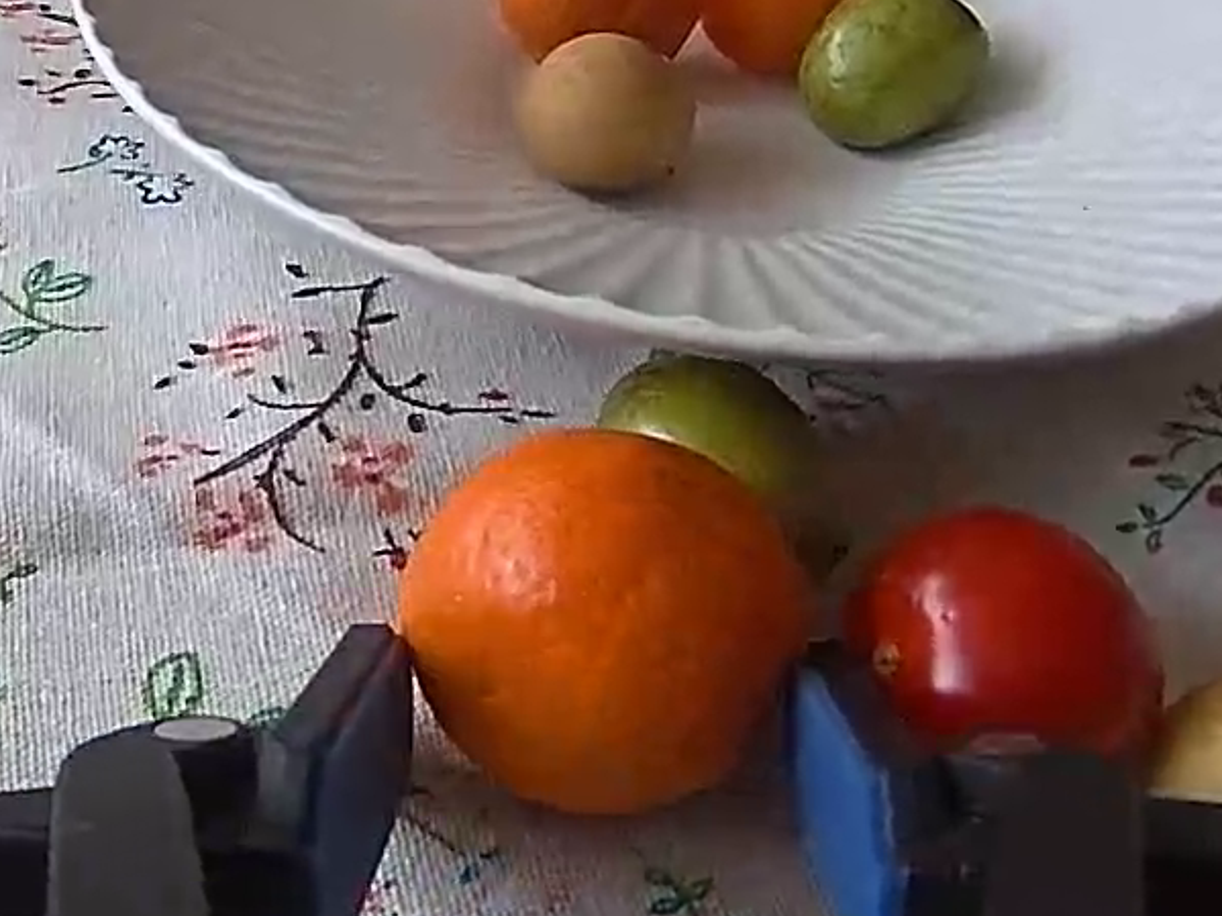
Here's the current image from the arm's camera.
Knock the red tomato at (988, 621) into the large orange at (602, 602): which way does the large orange at (602, 602) go on camera, left or right?
left
To swap the places of the large orange at (602, 602) and the red tomato at (988, 621), which way in the image must the red tomato at (988, 621) move, right or left?
left
